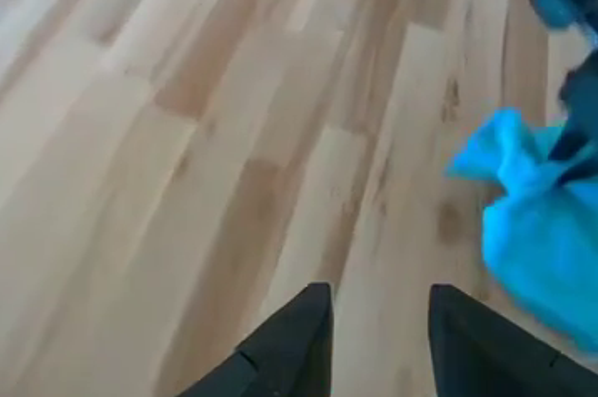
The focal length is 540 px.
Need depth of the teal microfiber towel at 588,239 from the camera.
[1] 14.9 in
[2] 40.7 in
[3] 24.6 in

1

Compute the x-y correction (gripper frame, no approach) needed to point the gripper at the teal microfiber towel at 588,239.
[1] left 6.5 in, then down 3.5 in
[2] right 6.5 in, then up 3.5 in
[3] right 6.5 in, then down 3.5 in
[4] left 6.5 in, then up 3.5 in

3

